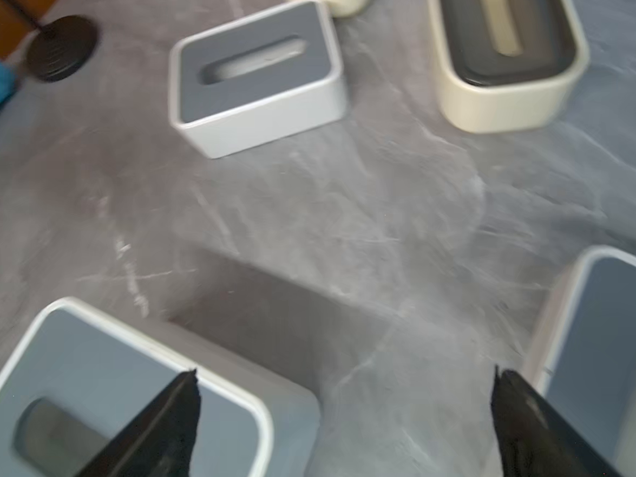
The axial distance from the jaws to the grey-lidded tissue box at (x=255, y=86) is 30.9 cm.
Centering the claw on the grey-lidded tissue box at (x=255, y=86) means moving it 9.6 cm left and 0.5 cm up.
